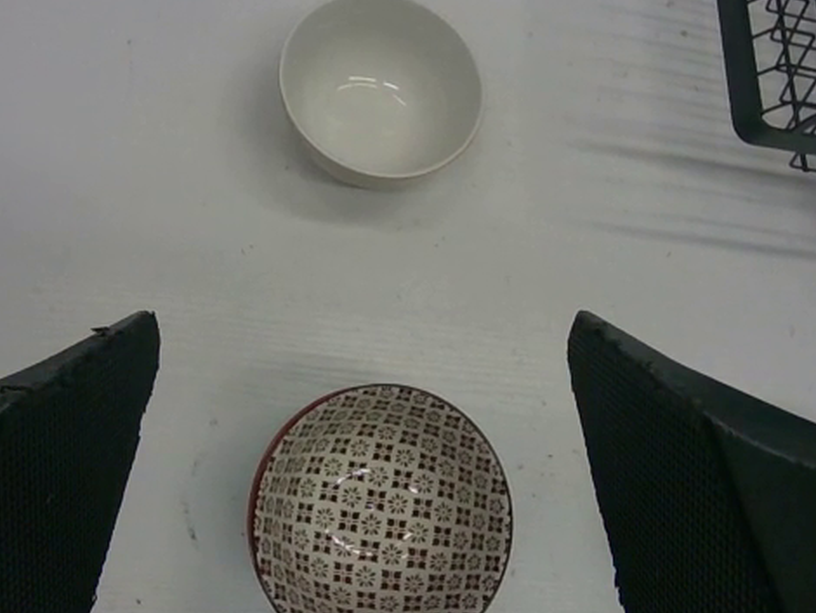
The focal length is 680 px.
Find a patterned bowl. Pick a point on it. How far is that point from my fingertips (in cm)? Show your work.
Where the fingertips would meet: pixel (355, 362), depth ≈ 14.8 cm
Patterned bowl: pixel (379, 523), depth ≈ 34.1 cm
Forward = object depth - fingertip depth = 34.1 - 14.8 = 19.3 cm
Right of the fingertips ≈ 0.1 cm
Down from the fingertips ≈ 11.4 cm
Straight-line distance = sqrt(forward^2 + right^2 + down^2) = sqrt(19.3^2 + 0.1^2 + 11.4^2) = 22.4 cm
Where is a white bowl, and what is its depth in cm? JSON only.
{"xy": [379, 79], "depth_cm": 44.1}
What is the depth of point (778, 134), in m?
0.34
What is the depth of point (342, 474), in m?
0.34
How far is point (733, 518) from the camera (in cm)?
7.8
